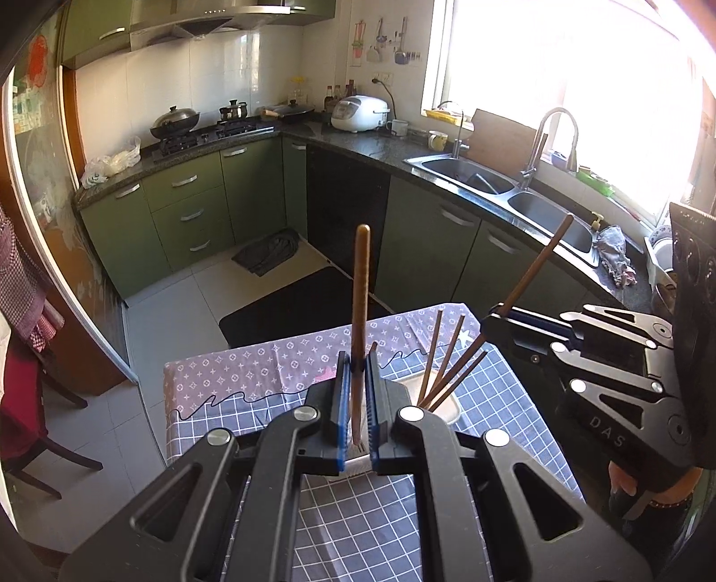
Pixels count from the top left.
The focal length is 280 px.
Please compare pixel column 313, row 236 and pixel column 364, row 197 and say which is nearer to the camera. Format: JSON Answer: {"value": "pixel column 364, row 197"}
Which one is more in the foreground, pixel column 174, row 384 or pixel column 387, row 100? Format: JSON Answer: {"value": "pixel column 174, row 384"}
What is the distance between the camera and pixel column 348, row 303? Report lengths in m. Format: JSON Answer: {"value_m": 1.49}
